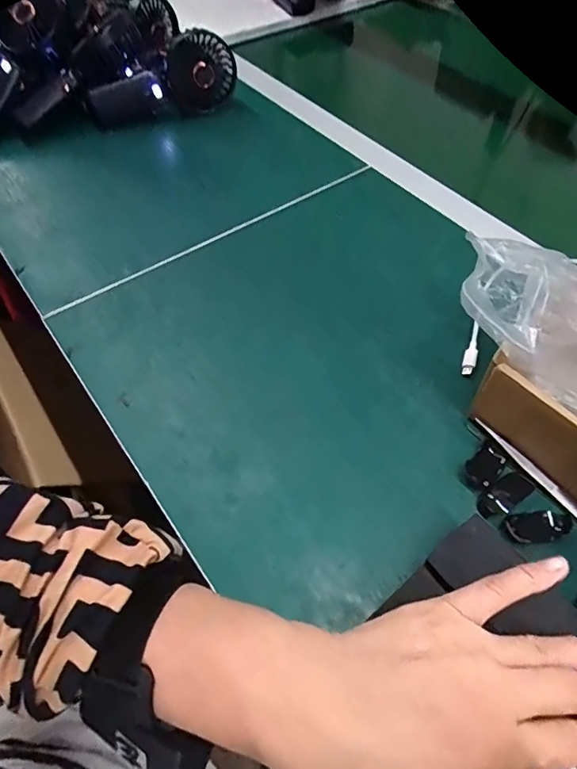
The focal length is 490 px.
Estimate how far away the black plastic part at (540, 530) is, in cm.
32.6
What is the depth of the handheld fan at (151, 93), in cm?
62.3
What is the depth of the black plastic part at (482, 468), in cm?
35.5
